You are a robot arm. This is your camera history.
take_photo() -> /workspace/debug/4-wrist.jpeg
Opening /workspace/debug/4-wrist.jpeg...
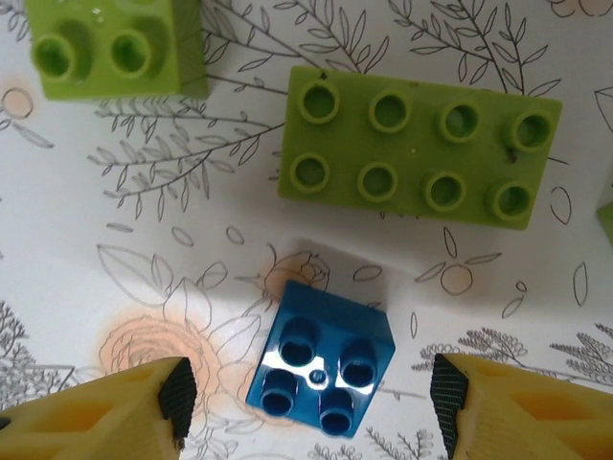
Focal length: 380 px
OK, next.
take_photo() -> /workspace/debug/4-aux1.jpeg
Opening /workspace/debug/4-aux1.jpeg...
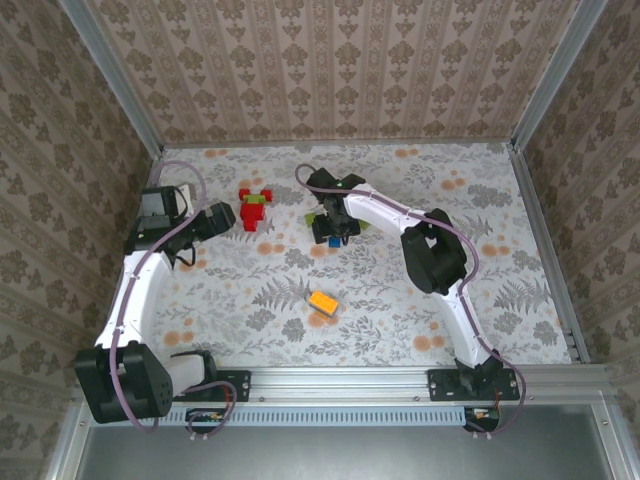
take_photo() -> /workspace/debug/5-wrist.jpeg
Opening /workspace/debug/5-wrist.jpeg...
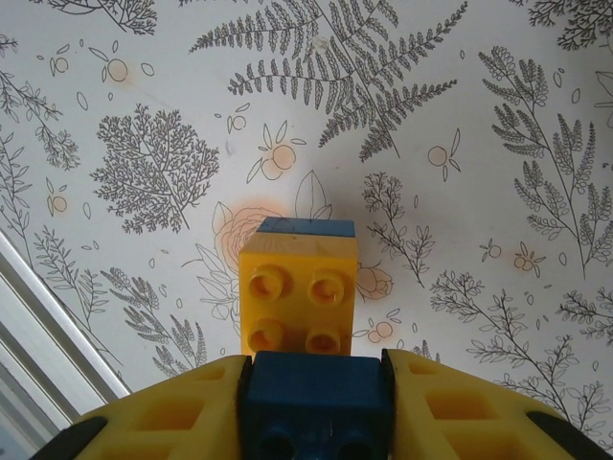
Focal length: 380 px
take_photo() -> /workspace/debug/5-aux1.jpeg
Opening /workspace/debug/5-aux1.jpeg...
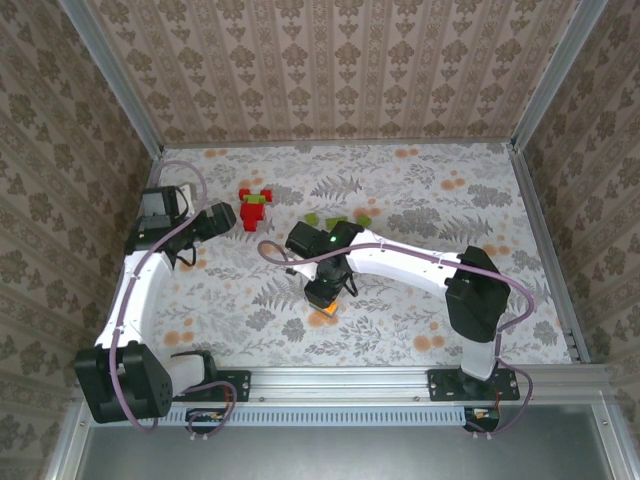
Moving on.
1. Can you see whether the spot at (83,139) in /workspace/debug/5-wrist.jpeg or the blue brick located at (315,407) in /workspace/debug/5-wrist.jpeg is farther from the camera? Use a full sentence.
Of the spot at (83,139) in /workspace/debug/5-wrist.jpeg and the blue brick located at (315,407) in /workspace/debug/5-wrist.jpeg, the camera is farther from the spot at (83,139) in /workspace/debug/5-wrist.jpeg.
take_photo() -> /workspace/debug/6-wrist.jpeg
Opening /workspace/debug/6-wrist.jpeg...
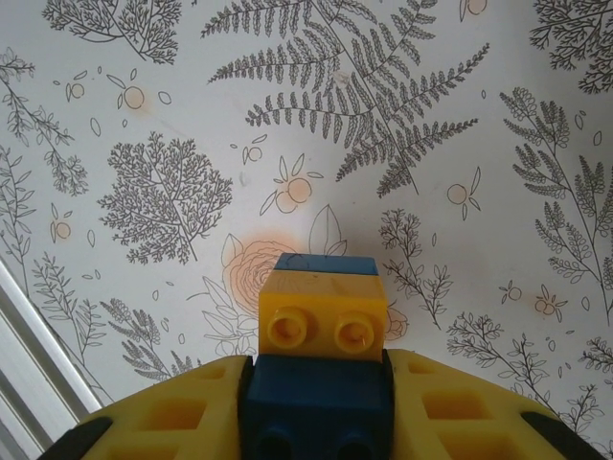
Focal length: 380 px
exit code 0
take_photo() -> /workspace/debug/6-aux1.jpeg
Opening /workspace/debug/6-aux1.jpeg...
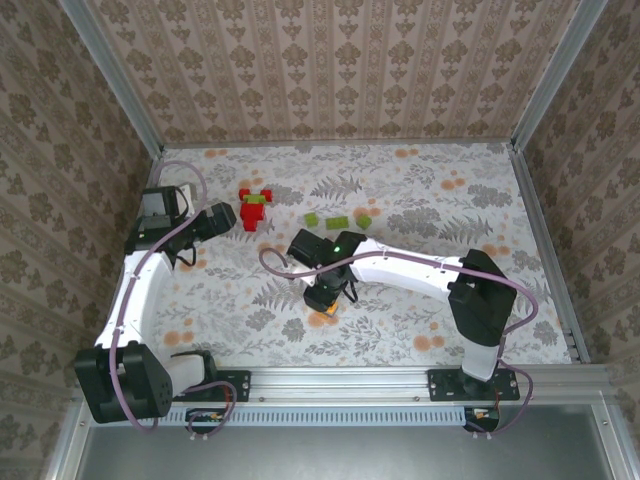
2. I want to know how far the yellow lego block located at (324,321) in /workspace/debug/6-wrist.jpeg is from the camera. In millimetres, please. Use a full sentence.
The distance from the camera to the yellow lego block located at (324,321) in /workspace/debug/6-wrist.jpeg is 88 millimeters.
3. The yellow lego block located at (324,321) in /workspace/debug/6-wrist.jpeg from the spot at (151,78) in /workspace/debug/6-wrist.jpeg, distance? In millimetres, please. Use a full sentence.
distance from the yellow lego block located at (324,321) in /workspace/debug/6-wrist.jpeg to the spot at (151,78) in /workspace/debug/6-wrist.jpeg is roughly 132 millimeters
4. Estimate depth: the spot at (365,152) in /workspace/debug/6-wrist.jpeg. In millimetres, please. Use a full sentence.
Relative to the camera, the spot at (365,152) in /workspace/debug/6-wrist.jpeg sits at a depth of 157 millimeters.
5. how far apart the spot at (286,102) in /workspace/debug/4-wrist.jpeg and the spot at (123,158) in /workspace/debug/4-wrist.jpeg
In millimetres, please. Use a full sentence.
The vector from the spot at (286,102) in /workspace/debug/4-wrist.jpeg to the spot at (123,158) in /workspace/debug/4-wrist.jpeg has a length of 49 millimeters.
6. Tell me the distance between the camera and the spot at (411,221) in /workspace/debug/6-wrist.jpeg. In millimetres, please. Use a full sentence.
From where the picture was taken, the spot at (411,221) in /workspace/debug/6-wrist.jpeg is about 162 millimeters away.
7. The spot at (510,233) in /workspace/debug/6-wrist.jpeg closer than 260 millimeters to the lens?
Yes
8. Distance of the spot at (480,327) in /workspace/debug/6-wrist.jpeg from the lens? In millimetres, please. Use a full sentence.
The distance between the lens and the spot at (480,327) in /workspace/debug/6-wrist.jpeg is 169 millimeters.
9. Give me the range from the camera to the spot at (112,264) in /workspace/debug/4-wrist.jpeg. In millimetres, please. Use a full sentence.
Seen from the camera, the spot at (112,264) in /workspace/debug/4-wrist.jpeg lies at a depth of 113 millimeters.
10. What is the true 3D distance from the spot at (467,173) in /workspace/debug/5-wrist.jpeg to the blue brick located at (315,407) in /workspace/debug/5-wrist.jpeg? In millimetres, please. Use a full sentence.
Taking depth into account, the spot at (467,173) in /workspace/debug/5-wrist.jpeg and the blue brick located at (315,407) in /workspace/debug/5-wrist.jpeg are 125 millimeters apart.
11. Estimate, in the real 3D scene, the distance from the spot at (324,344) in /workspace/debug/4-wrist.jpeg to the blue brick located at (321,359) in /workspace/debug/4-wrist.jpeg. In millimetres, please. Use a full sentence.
The distance of the spot at (324,344) in /workspace/debug/4-wrist.jpeg from the blue brick located at (321,359) in /workspace/debug/4-wrist.jpeg is about 4 millimeters.
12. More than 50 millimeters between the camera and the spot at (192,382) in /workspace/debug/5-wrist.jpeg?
Yes
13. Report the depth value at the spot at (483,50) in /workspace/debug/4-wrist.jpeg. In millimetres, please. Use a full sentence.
From where the picture was taken, the spot at (483,50) in /workspace/debug/4-wrist.jpeg is about 92 millimeters away.
